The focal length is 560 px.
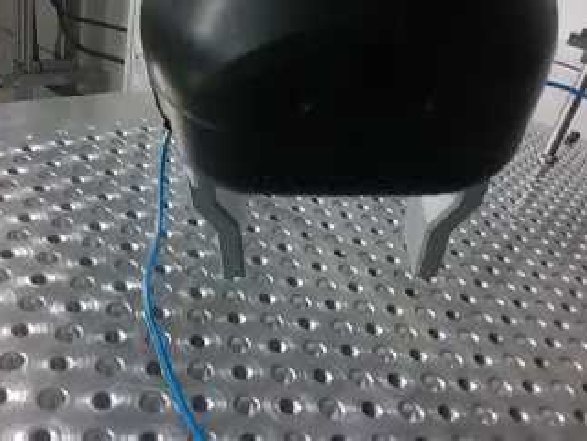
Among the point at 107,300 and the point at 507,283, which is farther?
the point at 507,283

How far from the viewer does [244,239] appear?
0.859 feet

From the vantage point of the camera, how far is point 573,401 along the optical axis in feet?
0.70

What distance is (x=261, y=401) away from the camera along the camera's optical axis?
0.18 meters

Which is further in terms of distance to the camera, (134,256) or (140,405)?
(134,256)

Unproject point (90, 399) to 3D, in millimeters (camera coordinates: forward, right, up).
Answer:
(161, -59, -52)

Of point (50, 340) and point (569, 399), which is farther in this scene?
point (569, 399)

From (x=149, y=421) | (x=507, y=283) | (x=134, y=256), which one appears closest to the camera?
(x=149, y=421)

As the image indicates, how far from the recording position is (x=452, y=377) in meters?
0.21

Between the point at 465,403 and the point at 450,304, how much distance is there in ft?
0.21

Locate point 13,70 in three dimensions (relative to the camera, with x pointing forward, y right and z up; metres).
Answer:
(1.860, -0.925, 0.494)

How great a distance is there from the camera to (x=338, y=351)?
0.677 feet

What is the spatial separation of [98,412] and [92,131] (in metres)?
0.21

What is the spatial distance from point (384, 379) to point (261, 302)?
2.23 inches

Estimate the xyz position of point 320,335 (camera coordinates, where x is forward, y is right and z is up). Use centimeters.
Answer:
(21.2, 1.0, -4.4)

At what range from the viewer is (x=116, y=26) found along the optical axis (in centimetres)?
194.6

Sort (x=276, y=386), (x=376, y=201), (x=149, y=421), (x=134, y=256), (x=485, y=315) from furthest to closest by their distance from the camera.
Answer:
(x=376, y=201)
(x=485, y=315)
(x=134, y=256)
(x=276, y=386)
(x=149, y=421)

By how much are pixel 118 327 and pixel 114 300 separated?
0.049 feet

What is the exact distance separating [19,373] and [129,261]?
7.1 centimetres

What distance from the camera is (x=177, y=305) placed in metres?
0.21

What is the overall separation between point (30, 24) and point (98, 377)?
1.96m

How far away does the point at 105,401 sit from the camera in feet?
0.53

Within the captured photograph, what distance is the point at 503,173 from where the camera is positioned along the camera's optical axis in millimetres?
449
